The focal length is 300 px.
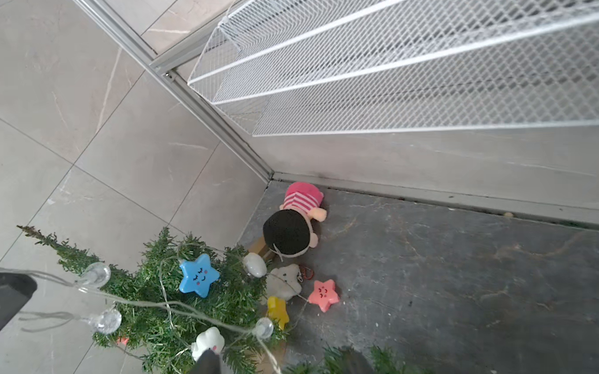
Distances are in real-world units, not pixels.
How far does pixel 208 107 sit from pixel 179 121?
8.2 cm

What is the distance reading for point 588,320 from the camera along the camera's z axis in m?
0.365

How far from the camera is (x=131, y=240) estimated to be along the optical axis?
714 mm

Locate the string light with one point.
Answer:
(97, 273)

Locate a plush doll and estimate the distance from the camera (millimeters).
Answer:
(295, 224), 640 millimeters

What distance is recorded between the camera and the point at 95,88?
24.95 inches

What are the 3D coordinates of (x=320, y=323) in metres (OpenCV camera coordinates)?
(0.038, 0.241, 0.556)

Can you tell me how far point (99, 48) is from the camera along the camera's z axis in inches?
24.84

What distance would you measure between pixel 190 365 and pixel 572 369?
0.467m

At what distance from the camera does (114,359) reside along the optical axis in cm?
71.0

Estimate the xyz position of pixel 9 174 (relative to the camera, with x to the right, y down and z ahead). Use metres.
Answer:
(-0.570, -0.023, 0.551)

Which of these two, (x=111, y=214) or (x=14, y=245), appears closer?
(x=14, y=245)

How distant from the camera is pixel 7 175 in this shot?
549 millimetres

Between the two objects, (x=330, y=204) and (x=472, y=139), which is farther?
(x=330, y=204)

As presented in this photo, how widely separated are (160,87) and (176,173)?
0.669 feet

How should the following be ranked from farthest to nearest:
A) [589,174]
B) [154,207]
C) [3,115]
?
[154,207], [3,115], [589,174]

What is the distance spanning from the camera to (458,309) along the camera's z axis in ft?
1.458

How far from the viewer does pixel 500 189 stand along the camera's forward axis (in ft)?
1.524

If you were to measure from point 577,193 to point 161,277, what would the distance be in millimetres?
565
